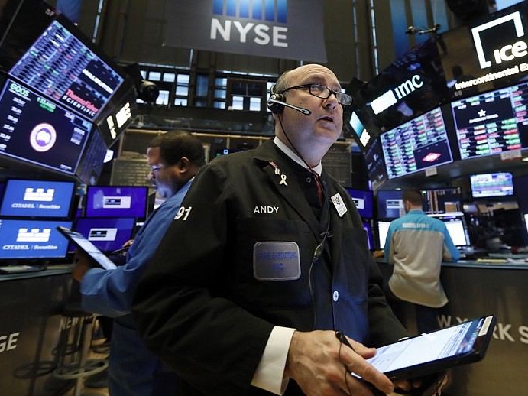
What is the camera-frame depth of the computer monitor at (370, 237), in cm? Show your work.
Edge pixels: (365, 221), (372, 250)
Real span across the line of sight: about 39.9 cm
Span in the image = sqrt((372 - 365)^2 + (250 - 221)^2) = 30 px
Focal length: about 300 px
Depth = focal length * real span / span in the image = 300 * 39.9 / 30 = 399.0 cm
